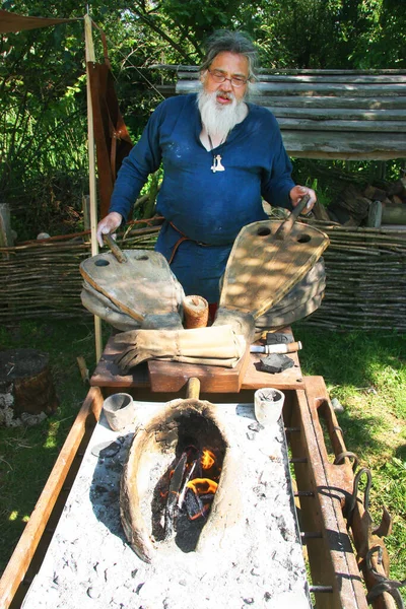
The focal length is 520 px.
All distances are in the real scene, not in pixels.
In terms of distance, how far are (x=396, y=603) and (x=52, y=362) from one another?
11.4 ft

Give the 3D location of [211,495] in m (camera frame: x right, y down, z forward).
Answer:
(0.03, 0.62, 1.66)

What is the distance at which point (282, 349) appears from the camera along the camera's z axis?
2.20 metres

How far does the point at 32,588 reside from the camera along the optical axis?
4.53 ft

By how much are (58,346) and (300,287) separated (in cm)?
294

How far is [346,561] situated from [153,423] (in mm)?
727

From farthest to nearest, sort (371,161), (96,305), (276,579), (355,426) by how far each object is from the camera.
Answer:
(371,161), (355,426), (96,305), (276,579)

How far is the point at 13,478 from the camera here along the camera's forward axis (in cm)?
328

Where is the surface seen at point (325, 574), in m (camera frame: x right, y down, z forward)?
(0.40, 0.88, 1.67)

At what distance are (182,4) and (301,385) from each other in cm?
484

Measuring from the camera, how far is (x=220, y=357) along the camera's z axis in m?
1.95

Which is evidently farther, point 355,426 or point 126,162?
point 355,426

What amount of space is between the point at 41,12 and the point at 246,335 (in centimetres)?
393

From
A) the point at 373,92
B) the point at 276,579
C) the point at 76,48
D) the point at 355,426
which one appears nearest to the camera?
the point at 276,579

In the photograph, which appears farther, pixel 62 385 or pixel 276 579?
pixel 62 385

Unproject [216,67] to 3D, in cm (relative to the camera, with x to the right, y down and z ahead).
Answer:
(6, -112, 244)

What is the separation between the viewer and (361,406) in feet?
12.5

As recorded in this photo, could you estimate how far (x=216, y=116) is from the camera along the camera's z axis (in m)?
2.46

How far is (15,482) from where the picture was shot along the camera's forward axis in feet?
10.7

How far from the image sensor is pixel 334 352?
4.41 meters

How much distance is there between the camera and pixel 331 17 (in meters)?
8.98

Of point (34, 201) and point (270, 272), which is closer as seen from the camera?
point (270, 272)

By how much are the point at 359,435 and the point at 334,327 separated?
1391 millimetres
